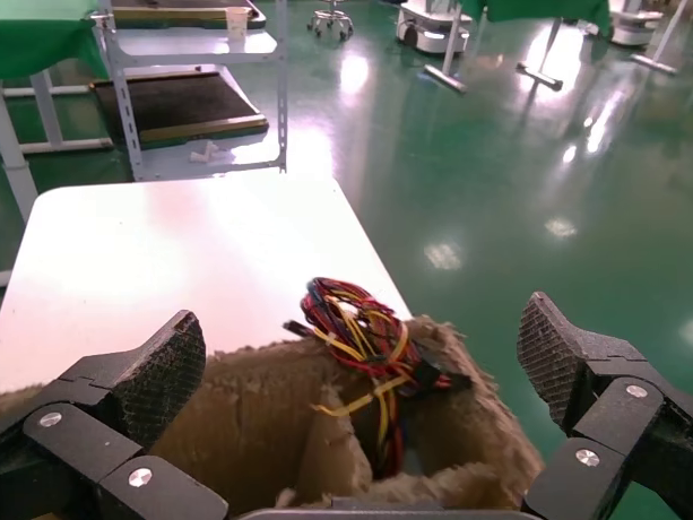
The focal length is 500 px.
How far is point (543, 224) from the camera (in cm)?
218.5
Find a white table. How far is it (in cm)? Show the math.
Position in the image: (182, 260)
Endpoints: (4, 294), (363, 229)
Apparent span = √((363 - 4)² + (294 - 229)²) = 365 px
Actual span ≈ 57.5 cm
Depth = focal length · actual span / apparent span = 500 · 57.5 / 365 = 78.8 cm
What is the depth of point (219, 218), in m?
0.892
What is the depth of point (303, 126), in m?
2.851
